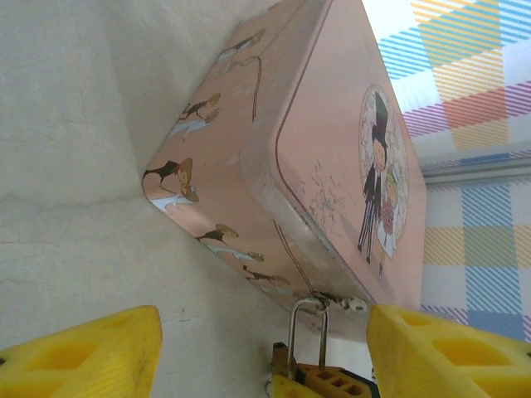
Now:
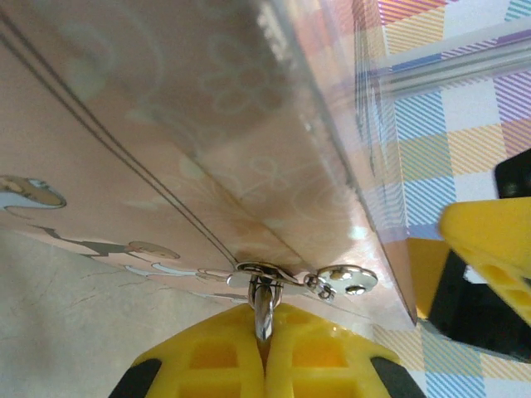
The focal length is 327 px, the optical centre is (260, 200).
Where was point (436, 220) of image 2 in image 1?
[497, 310]
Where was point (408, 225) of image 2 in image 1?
[467, 310]
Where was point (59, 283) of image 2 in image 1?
[222, 292]
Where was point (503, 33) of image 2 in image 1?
out of view
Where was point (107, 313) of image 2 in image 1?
[235, 312]
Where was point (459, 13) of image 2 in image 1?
[522, 124]
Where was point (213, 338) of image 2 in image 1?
moved
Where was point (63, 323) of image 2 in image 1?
[221, 311]
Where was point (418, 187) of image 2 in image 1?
[480, 274]
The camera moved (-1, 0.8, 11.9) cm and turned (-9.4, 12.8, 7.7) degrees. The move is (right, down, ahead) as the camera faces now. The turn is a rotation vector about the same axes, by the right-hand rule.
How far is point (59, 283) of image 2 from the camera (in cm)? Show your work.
Match in image 1: (222, 292)
Lens distortion: small
Corrected for the turn = (222, 292) rotated by (9.4, -12.8, -7.7) degrees = (157, 248)
Shift in x = 157 - 59 = 98 px
Pixels from centre = 157 - 260 = -103 px
Depth = (focal length * move right - pixels from centre * move ahead) / shift = (327 * (-1) - (-103) * 11.9) / 98 = (-327 - (-1225.7)) / 98 = 898.7 / 98 = 9.2 cm
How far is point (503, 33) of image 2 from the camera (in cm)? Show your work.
Match in image 1: out of view, so can't triangulate
Depth: about 55.9 cm
